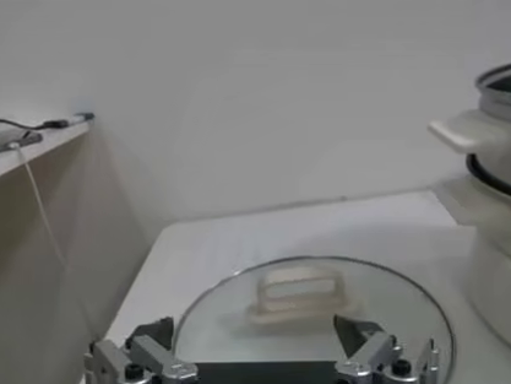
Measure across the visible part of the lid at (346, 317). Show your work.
Actual size ≈ 28.2 cm
Opposite edges: (195, 301), (450, 329)
Size in the image = sqrt((450 - 195)^2 + (329 - 301)^2) = 257 px
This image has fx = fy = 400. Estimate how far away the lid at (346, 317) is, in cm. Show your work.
Distance from the camera = focal length * actual size / size in the image = 400 * 28.2 / 257 = 43.9 cm
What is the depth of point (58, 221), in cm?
79.9
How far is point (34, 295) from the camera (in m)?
0.87
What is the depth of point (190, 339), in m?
0.44
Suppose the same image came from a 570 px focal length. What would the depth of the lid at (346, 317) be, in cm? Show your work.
Distance from the camera = focal length * actual size / size in the image = 570 * 28.2 / 257 = 62.5 cm
